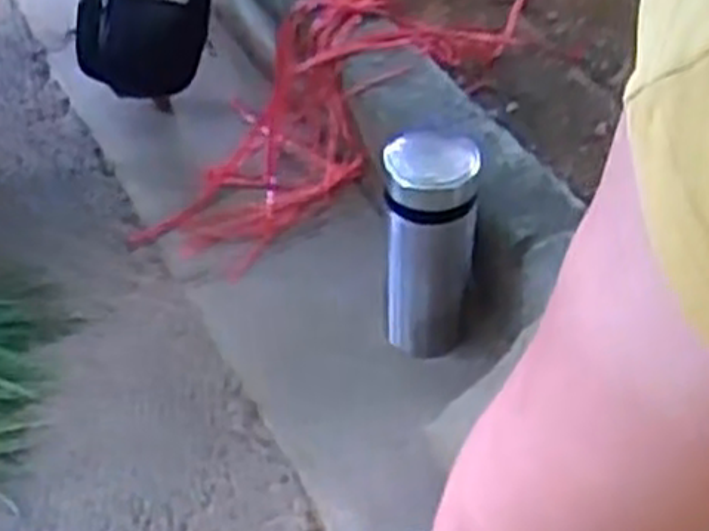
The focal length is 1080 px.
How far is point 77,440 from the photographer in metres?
1.024

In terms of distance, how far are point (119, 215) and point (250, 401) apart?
1.019ft

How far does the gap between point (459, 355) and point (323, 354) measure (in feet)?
0.446

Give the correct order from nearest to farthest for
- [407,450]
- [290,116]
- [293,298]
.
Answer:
[407,450] < [293,298] < [290,116]

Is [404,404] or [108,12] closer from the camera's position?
[404,404]

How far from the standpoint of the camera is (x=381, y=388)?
106.5 cm

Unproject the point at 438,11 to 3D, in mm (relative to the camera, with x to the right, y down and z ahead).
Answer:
(107, -325, 1385)

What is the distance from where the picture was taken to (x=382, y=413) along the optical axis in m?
1.046

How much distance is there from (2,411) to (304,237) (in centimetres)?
36.4

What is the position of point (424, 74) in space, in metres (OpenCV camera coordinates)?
(0.072, -0.198, 1.125)

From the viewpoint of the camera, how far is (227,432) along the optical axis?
3.383 ft

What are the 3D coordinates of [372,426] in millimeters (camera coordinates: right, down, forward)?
(17, 153, 1035)

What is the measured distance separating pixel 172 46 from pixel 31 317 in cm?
34.6

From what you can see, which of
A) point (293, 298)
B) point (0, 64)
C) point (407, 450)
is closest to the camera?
point (407, 450)

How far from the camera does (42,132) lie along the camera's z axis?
1.339m

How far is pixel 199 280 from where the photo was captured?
3.778 feet

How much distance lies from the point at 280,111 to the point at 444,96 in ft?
0.740

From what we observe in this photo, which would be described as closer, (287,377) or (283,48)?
(287,377)

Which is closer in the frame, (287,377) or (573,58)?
(287,377)

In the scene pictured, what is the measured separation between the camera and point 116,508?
973 mm

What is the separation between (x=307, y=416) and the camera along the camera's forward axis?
1047mm

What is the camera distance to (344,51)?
119.4 centimetres

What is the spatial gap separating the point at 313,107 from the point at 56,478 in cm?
51.1
